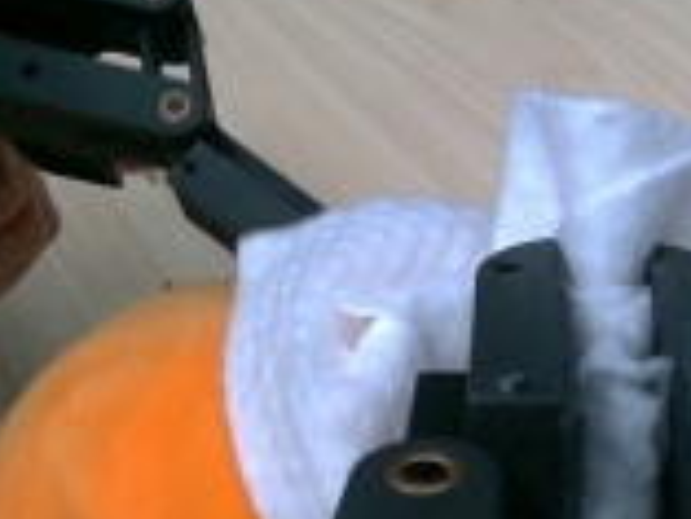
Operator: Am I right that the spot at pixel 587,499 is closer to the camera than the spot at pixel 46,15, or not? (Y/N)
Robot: Y
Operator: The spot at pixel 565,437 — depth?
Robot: 7.1cm
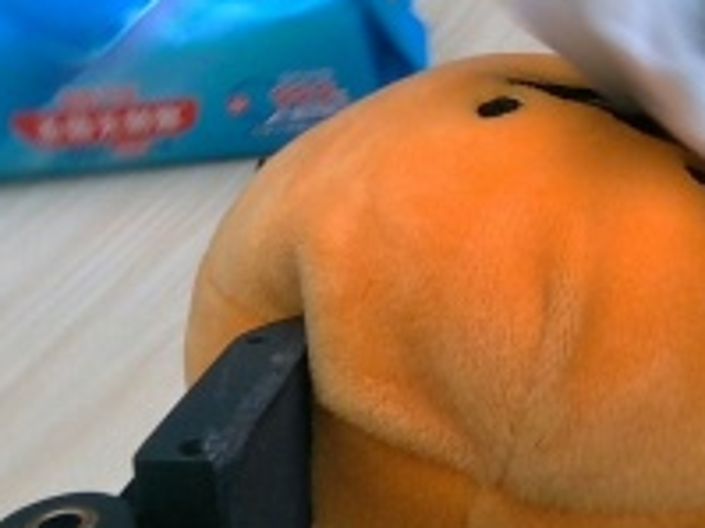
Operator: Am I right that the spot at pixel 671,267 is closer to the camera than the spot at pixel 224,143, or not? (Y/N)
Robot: Y
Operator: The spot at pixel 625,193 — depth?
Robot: 8.0cm
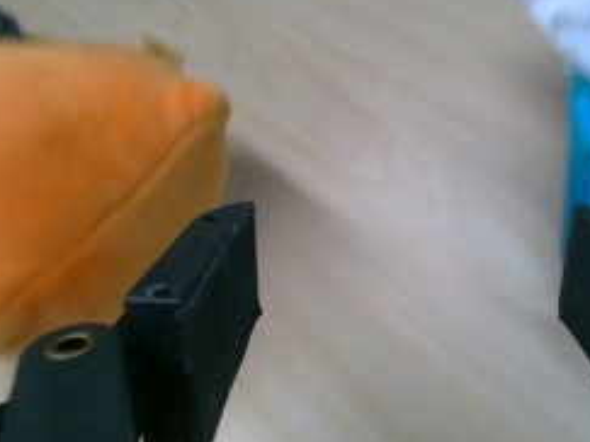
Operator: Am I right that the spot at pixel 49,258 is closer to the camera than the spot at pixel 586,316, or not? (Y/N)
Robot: N
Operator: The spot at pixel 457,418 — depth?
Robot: 16.4cm
